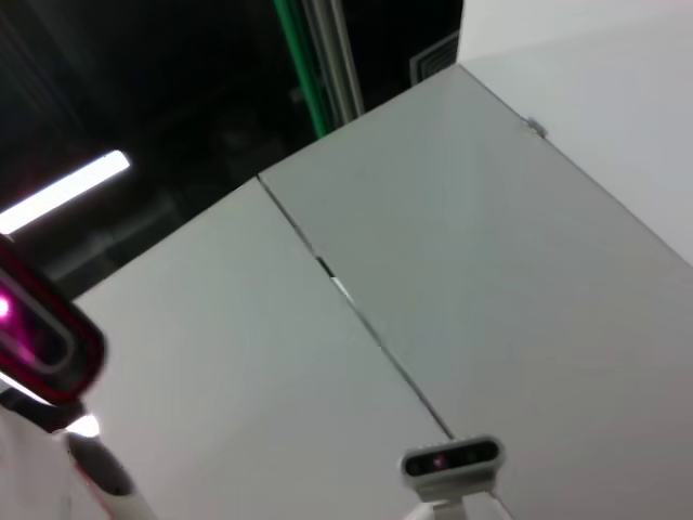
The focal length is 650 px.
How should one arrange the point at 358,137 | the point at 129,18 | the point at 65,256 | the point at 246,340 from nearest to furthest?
the point at 246,340
the point at 358,137
the point at 129,18
the point at 65,256

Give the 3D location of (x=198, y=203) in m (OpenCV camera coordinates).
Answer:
(-0.713, -0.271, 3.018)

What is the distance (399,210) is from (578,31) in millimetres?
339

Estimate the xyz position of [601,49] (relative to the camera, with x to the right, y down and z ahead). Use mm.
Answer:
(312, -269, 836)

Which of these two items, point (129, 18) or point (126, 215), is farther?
point (126, 215)

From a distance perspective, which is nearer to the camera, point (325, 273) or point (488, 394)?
point (488, 394)

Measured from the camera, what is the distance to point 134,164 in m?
2.738

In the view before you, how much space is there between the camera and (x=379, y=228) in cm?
97.0

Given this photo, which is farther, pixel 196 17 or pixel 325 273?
pixel 196 17

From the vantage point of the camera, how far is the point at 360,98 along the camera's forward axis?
2.577m

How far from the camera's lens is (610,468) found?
734 millimetres

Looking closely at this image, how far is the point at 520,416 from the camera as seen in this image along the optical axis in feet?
2.548

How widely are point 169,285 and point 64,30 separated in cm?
161.1

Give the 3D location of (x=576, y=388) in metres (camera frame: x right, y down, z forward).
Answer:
(0.265, 0.150, 0.786)

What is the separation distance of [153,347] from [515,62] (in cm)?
68.2

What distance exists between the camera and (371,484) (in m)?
0.758

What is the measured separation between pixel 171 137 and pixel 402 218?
6.577ft

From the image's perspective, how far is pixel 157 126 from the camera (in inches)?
105.11

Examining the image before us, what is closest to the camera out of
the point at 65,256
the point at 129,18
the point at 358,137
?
the point at 358,137

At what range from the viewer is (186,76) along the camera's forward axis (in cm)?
258.5

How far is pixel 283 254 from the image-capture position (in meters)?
0.971

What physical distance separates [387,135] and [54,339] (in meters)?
0.817

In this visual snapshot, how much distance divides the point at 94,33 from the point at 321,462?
6.510 ft
